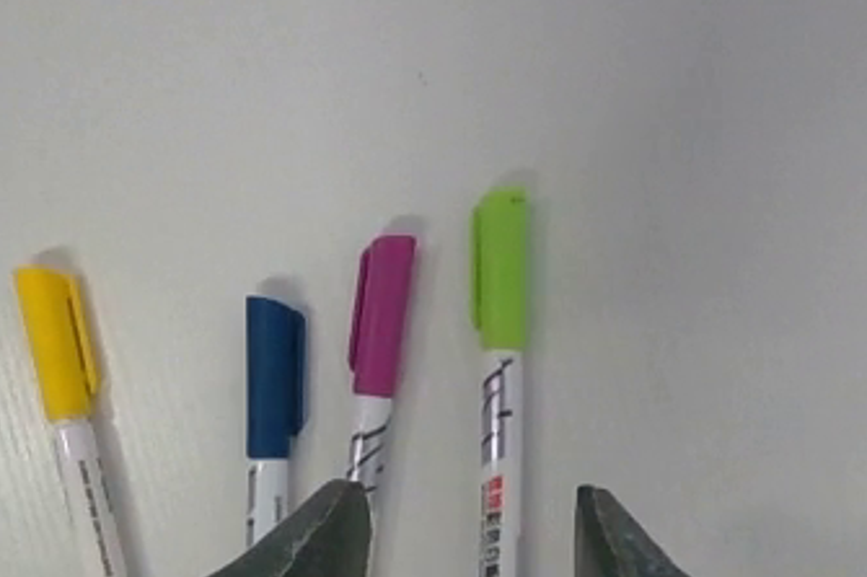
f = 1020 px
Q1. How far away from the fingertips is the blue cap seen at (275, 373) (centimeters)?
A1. 12.5 cm.

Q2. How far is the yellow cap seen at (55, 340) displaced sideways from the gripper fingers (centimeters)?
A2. 12.1 cm to the left.

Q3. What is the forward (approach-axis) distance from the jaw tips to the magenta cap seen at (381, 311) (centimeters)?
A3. 9.8 cm.

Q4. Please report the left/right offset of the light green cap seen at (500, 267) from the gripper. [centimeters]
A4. 0.6 cm to the left.

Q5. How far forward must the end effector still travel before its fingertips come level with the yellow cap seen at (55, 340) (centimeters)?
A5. 9.4 cm.

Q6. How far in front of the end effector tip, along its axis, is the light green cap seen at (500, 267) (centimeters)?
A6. 10.8 cm.

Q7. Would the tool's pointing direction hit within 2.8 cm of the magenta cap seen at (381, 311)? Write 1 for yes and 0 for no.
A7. 0

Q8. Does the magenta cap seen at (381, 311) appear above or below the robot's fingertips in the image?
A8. Above.

